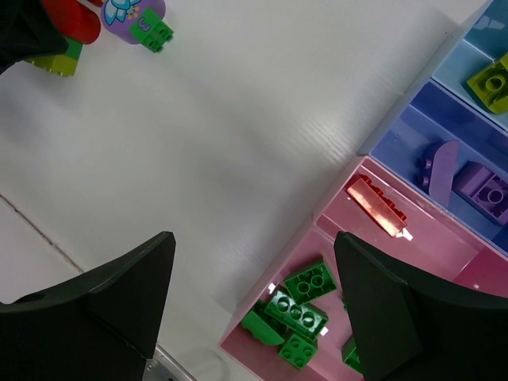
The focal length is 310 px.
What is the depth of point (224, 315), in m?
0.368
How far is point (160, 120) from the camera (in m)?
0.352
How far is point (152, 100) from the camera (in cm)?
35.1
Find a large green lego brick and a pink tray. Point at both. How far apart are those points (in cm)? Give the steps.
Large green lego brick: pixel (313, 282), depth ≈ 32.4 cm
Pink tray: pixel (441, 248), depth ≈ 31.8 cm
Gap in the image plane ≈ 13.6 cm
Depth gap = 32.4 − 31.8 = 0.6 cm
Total distance = √(gap in the image plane² + depth gap²) = √(13.6² + 0.6²) = 13.6 cm
